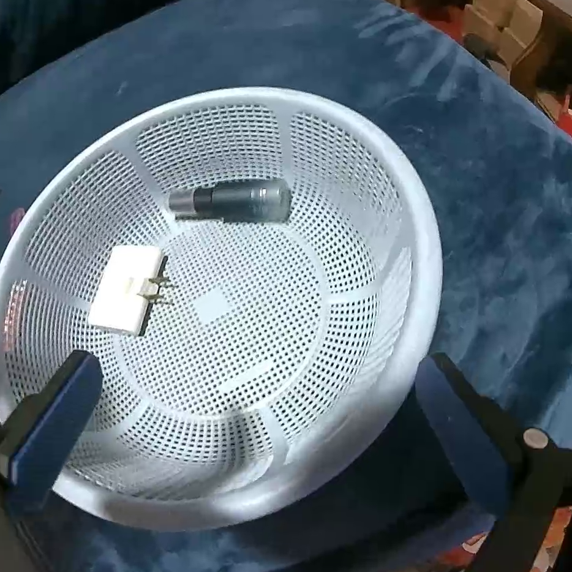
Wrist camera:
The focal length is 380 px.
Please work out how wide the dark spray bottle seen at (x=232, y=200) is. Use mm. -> Around 31 millimetres
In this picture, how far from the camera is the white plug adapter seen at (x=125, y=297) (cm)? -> Around 25.1 centimetres
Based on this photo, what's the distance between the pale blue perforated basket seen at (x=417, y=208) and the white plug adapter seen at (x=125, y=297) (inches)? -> Around 7.7 inches
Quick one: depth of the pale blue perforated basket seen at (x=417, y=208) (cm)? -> Around 15.6 centimetres
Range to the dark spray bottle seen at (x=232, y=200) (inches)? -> Around 10.4 inches
